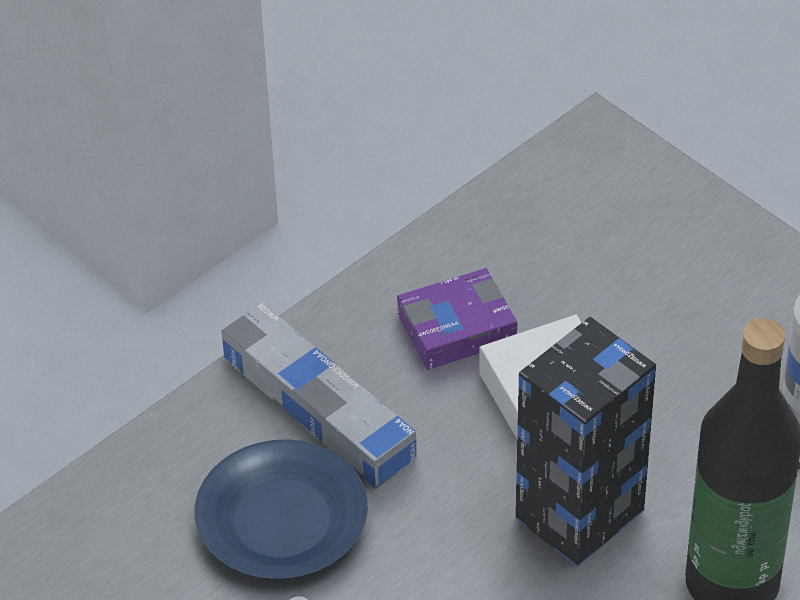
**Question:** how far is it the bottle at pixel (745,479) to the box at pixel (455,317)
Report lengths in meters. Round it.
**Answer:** approx 0.4 metres

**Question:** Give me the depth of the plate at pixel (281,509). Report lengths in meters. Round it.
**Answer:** I'd say 2.2 metres.

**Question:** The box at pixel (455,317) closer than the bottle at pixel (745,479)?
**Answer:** Nope.

